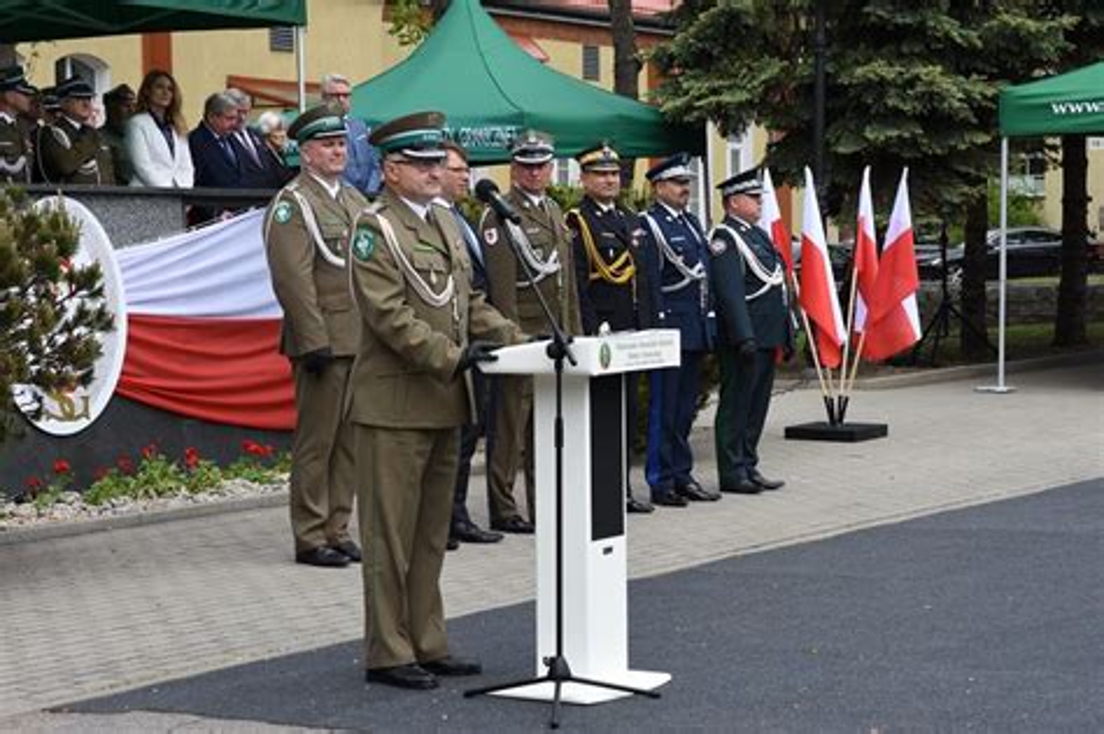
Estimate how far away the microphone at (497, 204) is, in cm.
820.3
